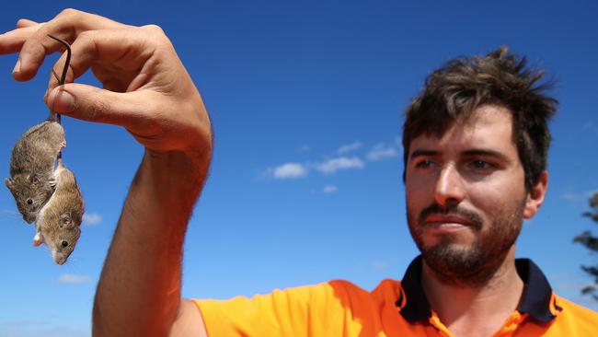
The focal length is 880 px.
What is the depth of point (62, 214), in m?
0.720
